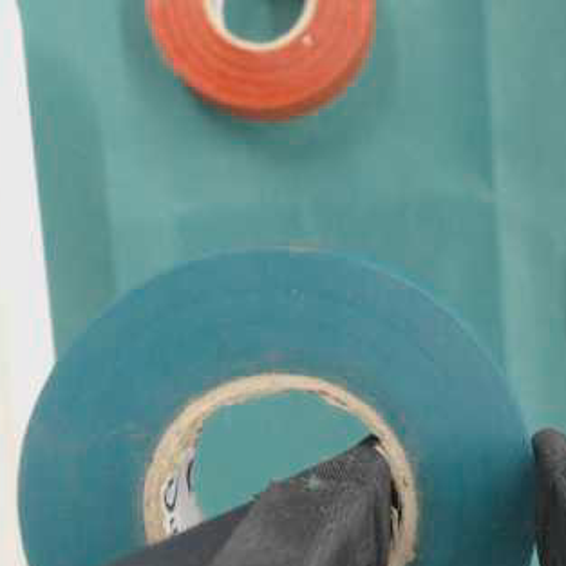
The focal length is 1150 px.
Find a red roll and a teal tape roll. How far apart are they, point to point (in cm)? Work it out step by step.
Red roll: pixel (279, 80), depth: about 38.4 cm
Teal tape roll: pixel (228, 330), depth: about 13.1 cm
Difference in the image plane: about 10.9 cm
Depth difference = 38.4 - 13.1 = 25.3 cm
Straight-line distance = sqrt(difference in the image plane^2 + depth difference^2) = sqrt(10.9^2 + 25.3^2) = 27.5 cm
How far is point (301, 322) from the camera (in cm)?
13.1
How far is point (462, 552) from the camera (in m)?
0.139
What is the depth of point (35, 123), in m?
0.400
